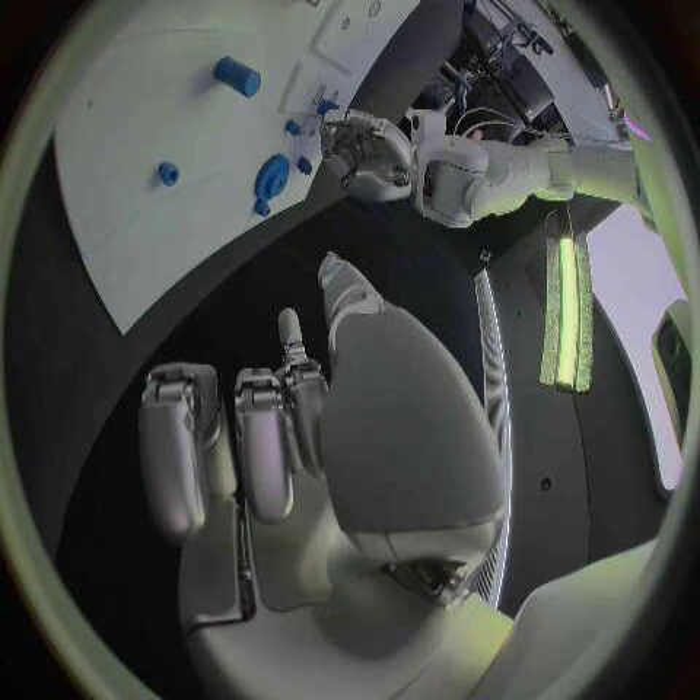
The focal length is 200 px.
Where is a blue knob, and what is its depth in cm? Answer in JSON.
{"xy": [273, 177], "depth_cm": 21.7}
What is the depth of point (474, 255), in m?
2.141
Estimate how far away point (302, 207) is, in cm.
42.3
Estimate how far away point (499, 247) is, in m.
2.045
